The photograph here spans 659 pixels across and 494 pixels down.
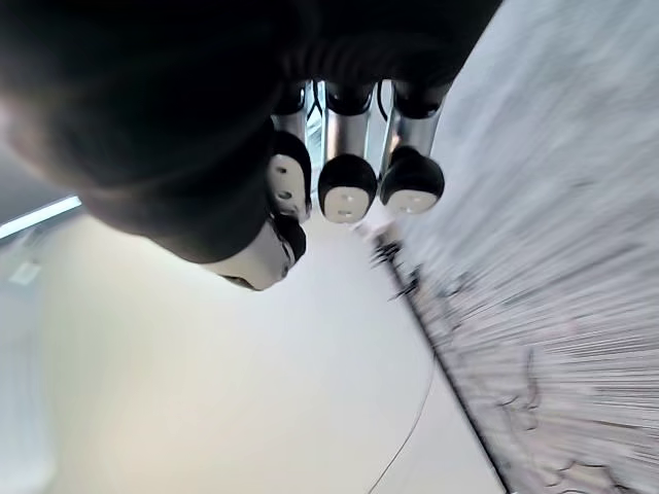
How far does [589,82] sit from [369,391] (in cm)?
91.0

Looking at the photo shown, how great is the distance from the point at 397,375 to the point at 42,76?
1057 millimetres

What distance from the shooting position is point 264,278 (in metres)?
0.104

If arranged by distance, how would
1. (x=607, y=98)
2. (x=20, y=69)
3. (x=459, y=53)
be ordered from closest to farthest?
(x=20, y=69) < (x=459, y=53) < (x=607, y=98)

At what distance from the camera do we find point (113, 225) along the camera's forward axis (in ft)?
0.241

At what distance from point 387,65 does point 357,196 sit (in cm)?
5.2

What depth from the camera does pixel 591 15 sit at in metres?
0.208

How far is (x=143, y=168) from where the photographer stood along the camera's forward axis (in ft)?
0.171

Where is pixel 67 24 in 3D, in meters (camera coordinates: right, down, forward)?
(-0.029, -0.027, 0.034)

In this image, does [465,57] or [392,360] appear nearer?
[465,57]

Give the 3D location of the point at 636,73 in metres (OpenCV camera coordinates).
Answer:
(0.207, -0.122, 0.197)

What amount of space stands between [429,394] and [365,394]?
0.199 meters

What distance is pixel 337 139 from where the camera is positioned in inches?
4.57

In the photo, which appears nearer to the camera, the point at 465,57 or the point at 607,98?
the point at 465,57

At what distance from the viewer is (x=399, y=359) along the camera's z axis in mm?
1000

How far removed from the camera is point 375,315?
1.054 metres

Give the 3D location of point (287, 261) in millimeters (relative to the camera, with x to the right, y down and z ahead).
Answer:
(-12, 1, 111)

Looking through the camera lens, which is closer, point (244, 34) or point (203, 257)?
point (244, 34)

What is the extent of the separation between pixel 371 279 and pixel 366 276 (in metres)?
0.021

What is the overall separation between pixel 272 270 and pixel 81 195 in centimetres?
5.4

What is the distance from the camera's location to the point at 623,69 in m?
0.204

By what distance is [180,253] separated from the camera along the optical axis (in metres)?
0.080

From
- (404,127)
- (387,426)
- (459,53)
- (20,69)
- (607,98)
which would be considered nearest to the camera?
(20,69)
